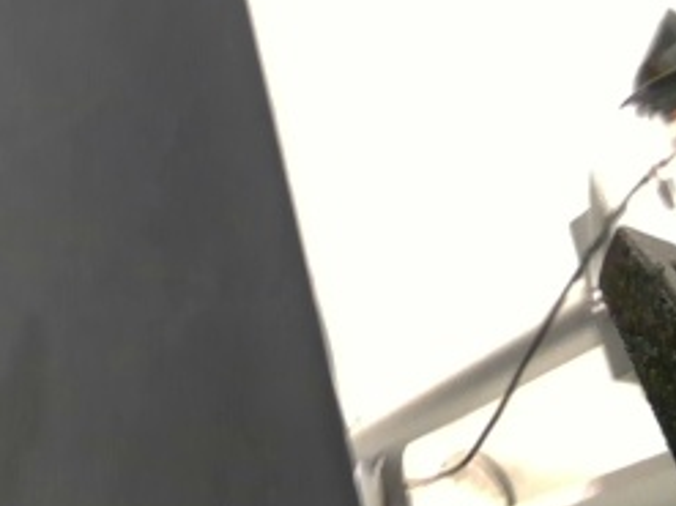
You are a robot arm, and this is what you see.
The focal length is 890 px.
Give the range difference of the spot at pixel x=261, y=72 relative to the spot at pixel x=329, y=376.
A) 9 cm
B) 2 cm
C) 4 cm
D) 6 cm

A)

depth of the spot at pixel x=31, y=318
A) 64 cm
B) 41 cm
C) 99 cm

B)

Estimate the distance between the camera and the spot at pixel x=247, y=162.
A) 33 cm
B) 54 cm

B)

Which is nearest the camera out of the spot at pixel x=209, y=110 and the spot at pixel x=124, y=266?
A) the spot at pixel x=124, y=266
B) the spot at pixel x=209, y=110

A)

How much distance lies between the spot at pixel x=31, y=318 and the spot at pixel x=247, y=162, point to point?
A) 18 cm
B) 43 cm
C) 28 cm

A)

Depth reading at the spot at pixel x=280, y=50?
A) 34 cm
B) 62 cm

B)

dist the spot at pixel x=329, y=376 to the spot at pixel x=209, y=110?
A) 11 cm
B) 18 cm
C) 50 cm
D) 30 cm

B)

